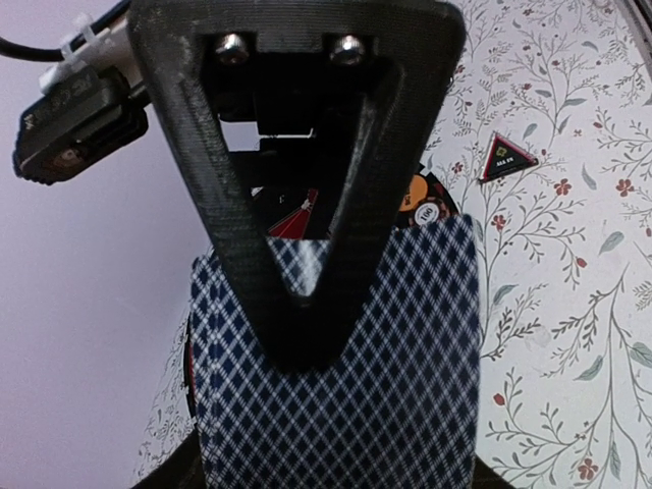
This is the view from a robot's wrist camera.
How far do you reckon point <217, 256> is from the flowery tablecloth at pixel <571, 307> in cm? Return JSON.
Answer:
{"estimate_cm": 28.1}
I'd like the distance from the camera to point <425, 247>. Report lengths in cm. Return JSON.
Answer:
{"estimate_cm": 6.6}
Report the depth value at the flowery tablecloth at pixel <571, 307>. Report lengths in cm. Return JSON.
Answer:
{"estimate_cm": 22.8}
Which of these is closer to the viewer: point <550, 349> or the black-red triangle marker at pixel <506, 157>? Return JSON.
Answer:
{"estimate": "point <550, 349>"}
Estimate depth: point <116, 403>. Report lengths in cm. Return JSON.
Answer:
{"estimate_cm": 50.0}
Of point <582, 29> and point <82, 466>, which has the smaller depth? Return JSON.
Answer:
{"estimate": "point <582, 29>"}
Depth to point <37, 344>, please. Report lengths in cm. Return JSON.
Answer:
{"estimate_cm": 41.0}
